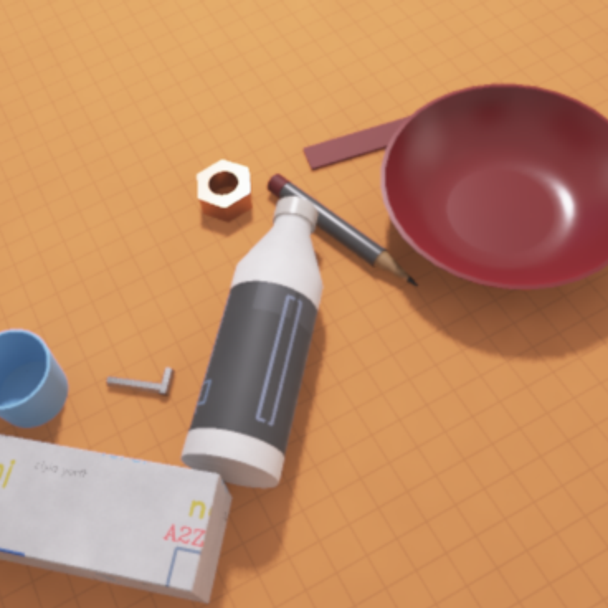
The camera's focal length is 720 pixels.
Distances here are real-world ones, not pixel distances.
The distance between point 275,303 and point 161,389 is 10.2 centimetres.
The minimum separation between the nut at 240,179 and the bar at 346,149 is 4.9 centimetres.
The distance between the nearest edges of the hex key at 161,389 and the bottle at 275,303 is 3.4 centimetres.
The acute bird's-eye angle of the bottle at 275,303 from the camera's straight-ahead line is 16 degrees.
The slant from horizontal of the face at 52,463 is 0 degrees.
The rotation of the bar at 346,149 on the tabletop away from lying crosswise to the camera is 18 degrees.
